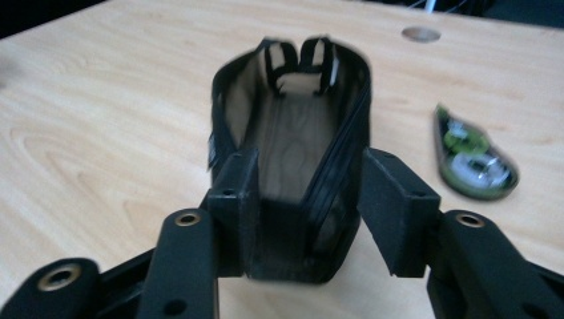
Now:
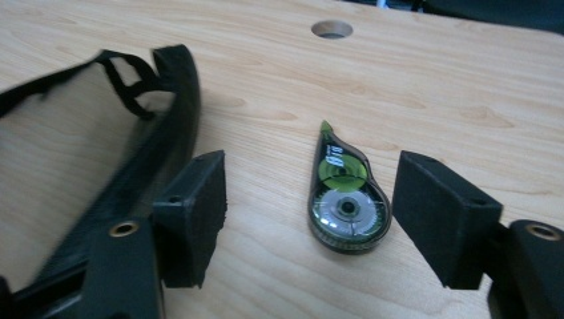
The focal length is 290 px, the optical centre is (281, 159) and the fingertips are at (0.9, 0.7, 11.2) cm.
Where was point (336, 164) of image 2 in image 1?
[459, 135]
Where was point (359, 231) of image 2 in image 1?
[493, 183]
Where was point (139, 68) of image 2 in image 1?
[286, 53]
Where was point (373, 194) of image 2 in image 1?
[499, 156]
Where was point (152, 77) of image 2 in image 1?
[292, 60]
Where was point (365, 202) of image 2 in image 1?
[493, 162]
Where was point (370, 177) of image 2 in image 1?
[492, 144]
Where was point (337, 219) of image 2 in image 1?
[471, 174]
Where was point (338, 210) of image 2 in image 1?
[470, 168]
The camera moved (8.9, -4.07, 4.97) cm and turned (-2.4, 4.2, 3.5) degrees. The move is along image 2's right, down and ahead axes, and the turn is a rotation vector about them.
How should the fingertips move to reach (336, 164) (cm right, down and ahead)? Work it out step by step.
In image 1: (459, 135)
Lens distortion: small
With the camera's turn undone = (459, 135) rotated by (2.4, -4.2, -3.5) degrees = (430, 114)
Shift in x = 430 - 336 = 94 px
Pixels from centre = 430 - 281 = 149 px
Depth = (focal length * move right - pixels from centre * move ahead) / shift = (290 * 8.9 - 149 * 4.97) / 94 = (2581 - 740.53) / 94 = 1840.47 / 94 = 19.6 cm
Right of the camera = (x - centre x) * depth / focal length = (336 - 281) * 19.6 / 290 = 3.7 cm
Down from the camera = (y - centre y) * depth / focal length = (164 - 159) * 19.6 / 290 = 0.3 cm
From the fingertips = (right, down, depth) - fingertips = (3.7, 0.3, 19.6) - (0.9, 0.7, 11.2) = (2.8, -0.4, 8.4) cm
Between the fingers? no
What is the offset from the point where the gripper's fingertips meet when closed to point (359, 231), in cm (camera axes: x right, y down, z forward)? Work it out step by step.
In image 1: (493, 183)
Lens distortion: small
With the camera's turn undone = (493, 183) rotated by (2.4, -4.2, -3.5) degrees = (462, 158)
Shift in x = 462 - 359 = 103 px
Pixels from centre = 462 - 281 = 181 px
Depth = (focal length * move right - pixels from centre * move ahead) / shift = (290 * 8.9 - 181 * 4.97) / 103 = (2581 - 899.57) / 103 = 1681.43 / 103 = 16.3 cm
Right of the camera = (x - centre x) * depth / focal length = (359 - 281) * 16.3 / 290 = 4.4 cm
Down from the camera = (y - centre y) * depth / focal length = (231 - 159) * 16.3 / 290 = 4.0 cm
From the fingertips = (right, down, depth) - fingertips = (4.4, 4.0, 16.3) - (0.9, 0.7, 11.2) = (3.5, 3.3, 5.1) cm
Between the fingers? no
